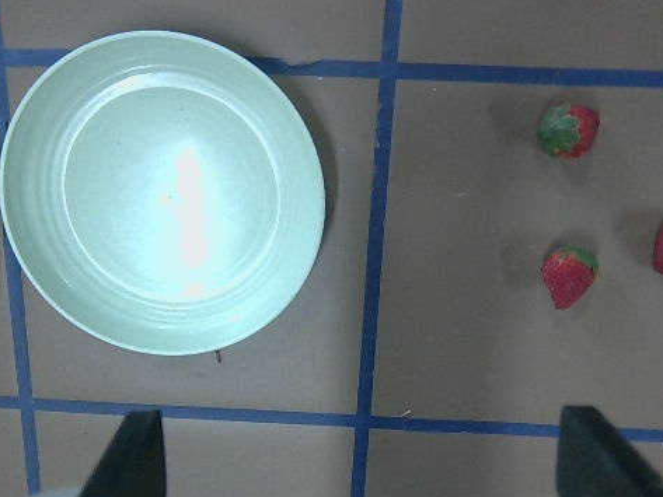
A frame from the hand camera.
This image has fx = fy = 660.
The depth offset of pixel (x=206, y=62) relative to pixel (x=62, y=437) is -8 centimeters.
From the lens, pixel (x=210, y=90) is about 39 centimeters away.
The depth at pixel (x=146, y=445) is 13 centimeters.
